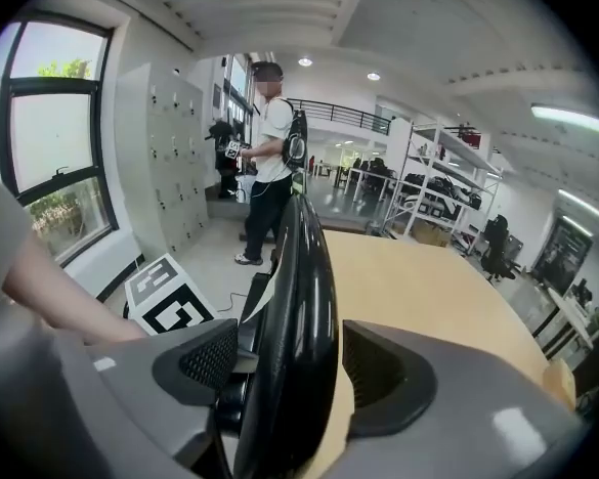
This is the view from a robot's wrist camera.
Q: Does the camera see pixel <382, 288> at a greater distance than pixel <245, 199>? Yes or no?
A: no
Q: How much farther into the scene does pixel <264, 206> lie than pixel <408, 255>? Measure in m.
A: about 0.68 metres
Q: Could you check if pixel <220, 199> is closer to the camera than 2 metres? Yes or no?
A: no
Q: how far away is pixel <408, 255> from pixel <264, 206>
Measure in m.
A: about 1.03 metres
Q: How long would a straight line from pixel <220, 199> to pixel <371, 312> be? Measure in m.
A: about 2.73 metres
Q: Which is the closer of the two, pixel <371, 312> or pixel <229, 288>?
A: pixel <371, 312>
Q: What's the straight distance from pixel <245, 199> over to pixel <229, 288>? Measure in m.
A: about 1.78 metres
